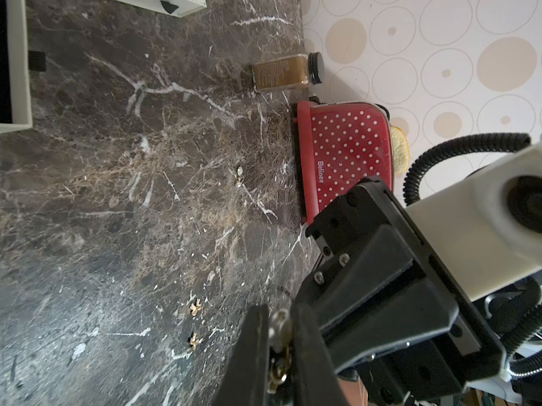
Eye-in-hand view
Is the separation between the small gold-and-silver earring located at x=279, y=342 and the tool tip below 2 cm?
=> yes
